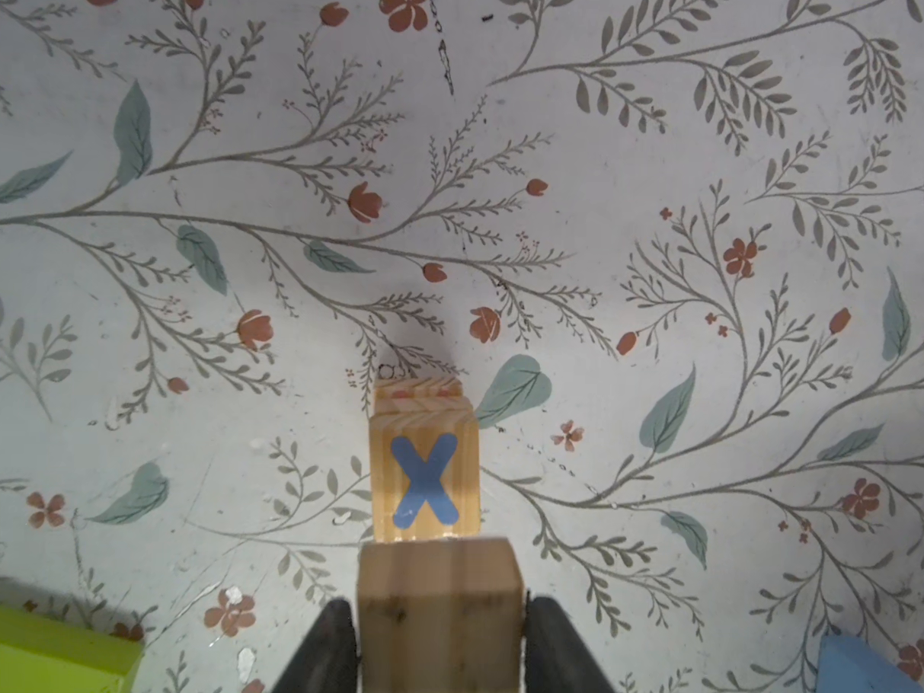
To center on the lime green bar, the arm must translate left.
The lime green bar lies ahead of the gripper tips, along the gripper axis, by 4 cm.
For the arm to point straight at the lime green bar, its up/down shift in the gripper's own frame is 7 cm down.
